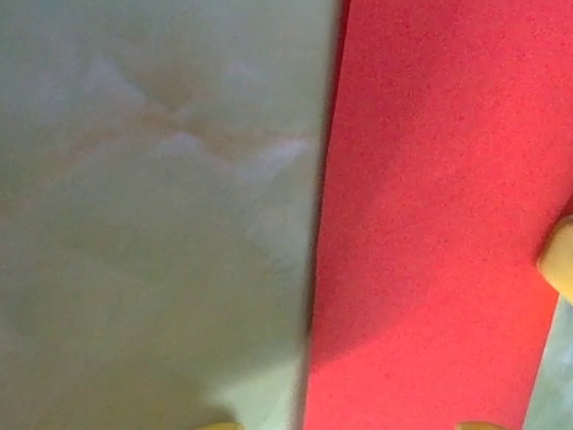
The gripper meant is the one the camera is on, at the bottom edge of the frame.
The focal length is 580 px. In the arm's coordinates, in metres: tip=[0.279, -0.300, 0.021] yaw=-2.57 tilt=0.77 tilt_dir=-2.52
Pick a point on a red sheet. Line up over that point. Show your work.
Red sheet: at (506, 6)
Spot straight below the gripper: (310, 384)
Error right in the picture ≈ 0.043 m
Error up in the picture ≈ 0.060 m
Picture right, in the arm's axes = (cos(yaw), sin(yaw)) = (cos(-2.57), sin(-2.57)) = (-0.841, -0.541)
Picture up, in the arm's axes = (-sin(yaw), cos(yaw)) = (0.541, -0.841)
Move = error right × picture right + error up × picture up = 0.043 × (-0.841, -0.541) + 0.060 × (0.541, -0.841) = (-0.004, -0.074) m
New position = tip + move = (0.279, -0.300) + (-0.004, -0.074) = (0.275, -0.374) m
Distance to move = √((-0.004)² + (-0.074)²) = 0.074 m
Lined up before the move (within 0.02 m)? 0.074 ≥ 0.02, so no
